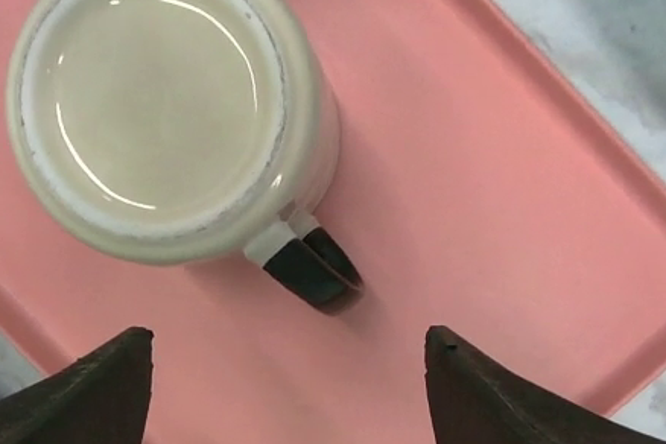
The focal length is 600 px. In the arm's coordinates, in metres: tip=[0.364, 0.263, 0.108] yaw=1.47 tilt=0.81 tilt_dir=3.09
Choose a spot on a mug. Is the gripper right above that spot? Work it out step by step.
Mug: at (174, 107)
Spot straight below the gripper: (307, 297)
Gap right in the picture ≈ -0.028 m
Gap up in the picture ≈ 0.058 m
Picture right, in the arm's axes = (cos(yaw), sin(yaw)) = (cos(1.47), sin(1.47)) = (0.101, 0.995)
Picture up, in the arm's axes = (-sin(yaw), cos(yaw)) = (-0.995, 0.101)
Move = gap right × picture right + gap up × picture up = -0.028 × (0.101, 0.995) + 0.058 × (-0.995, 0.101) = (-0.061, -0.022) m
Goal = tip + move = (0.364, 0.263) + (-0.061, -0.022) = (0.303, 0.241) m
Distance to move = √((-0.061)² + (-0.022)²) = 0.065 m
Lined up (within 0.02 m)? 0.065 ≥ 0.02, so no
